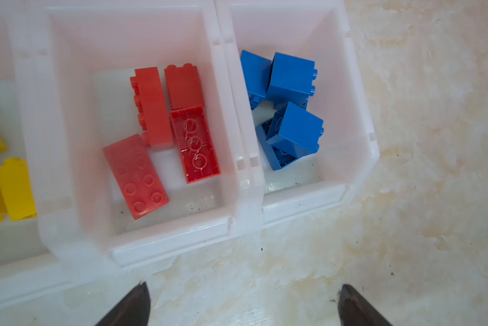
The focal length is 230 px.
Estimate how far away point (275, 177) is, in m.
0.258
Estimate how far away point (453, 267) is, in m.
0.313
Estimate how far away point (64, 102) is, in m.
0.150
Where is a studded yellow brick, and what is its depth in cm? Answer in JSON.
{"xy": [13, 173], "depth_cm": 17.1}
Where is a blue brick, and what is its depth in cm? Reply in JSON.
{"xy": [296, 128], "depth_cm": 20.8}
